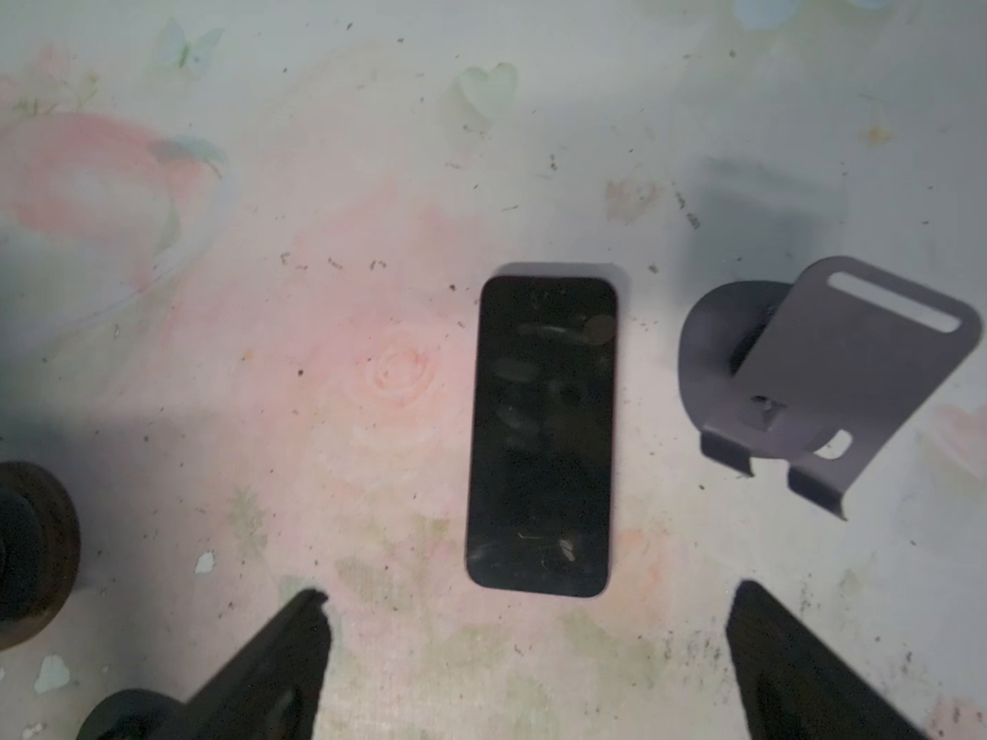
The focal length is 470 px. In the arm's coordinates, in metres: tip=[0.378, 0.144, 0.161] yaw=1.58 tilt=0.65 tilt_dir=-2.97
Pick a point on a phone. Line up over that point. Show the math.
Phone: pixel (540, 482)
Spot straight below the gripper: (550, 501)
Gap right in the picture ≈ -0.005 m
Gap up in the picture ≈ 0.008 m
Picture right, in the arm's axes = (cos(yaw), sin(yaw)) = (cos(1.58), sin(1.58)) = (-0.009, 1.000)
Picture up, in the arm's axes = (-sin(yaw), cos(yaw)) = (-1.000, -0.009)
Move = gap right · picture right + gap up · picture up = -0.005 · (-0.009, 1.000) + 0.008 · (-1.000, -0.009) = (-0.008, -0.005) m
Target = tip + move = (0.378, 0.144) + (-0.008, -0.005) = (0.370, 0.139) m
Length of the move = √((-0.008)² + (-0.005)²) = 0.009 m
Lined up already (within 0.02 m)? 0.009 < 0.02, so yes
